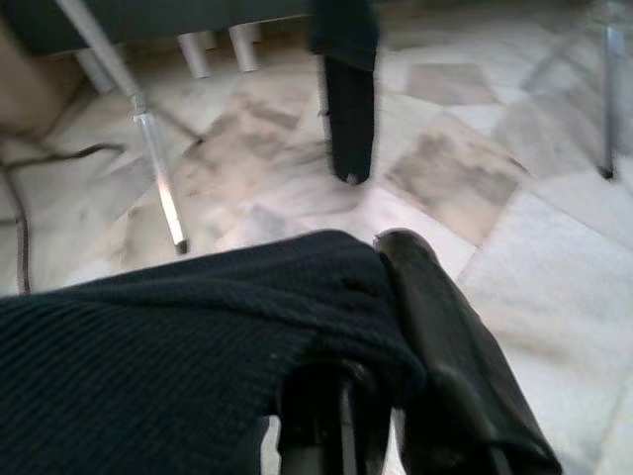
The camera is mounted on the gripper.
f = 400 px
Nearer to camera: pixel (193, 218), or pixel (565, 357)? Use a full sentence. Answer: Between pixel (193, 218) and pixel (565, 357), the one closer to the camera is pixel (565, 357).
Tell me the distance from the camera to pixel (510, 443). Use a full sentence. Answer: The camera sees pixel (510, 443) at a depth of 6.4 centimetres.
Report the point-to-point distance between pixel (406, 184) and pixel (510, 443). Use a full sentence. Answer: The vector from pixel (406, 184) to pixel (510, 443) has a length of 103.8 centimetres.
How far does pixel (613, 83) lie from the point of view of this shot? Use a full sentence. Answer: Relative to the camera, pixel (613, 83) sits at a depth of 91.1 centimetres.
nearer the camera? pixel (406, 184) or pixel (593, 272)
Use a full sentence. Answer: Depth-wise, of pixel (406, 184) and pixel (593, 272), the nearer is pixel (593, 272).
From the camera, how far is pixel (96, 231)? Use a full sentence. Answer: Pixel (96, 231) has a depth from the camera of 111.4 centimetres.
How far apart are pixel (96, 231) and pixel (565, 357) in real space, point to point? Use a full sentence. Answer: The distance from pixel (96, 231) to pixel (565, 357) is 117.7 centimetres.
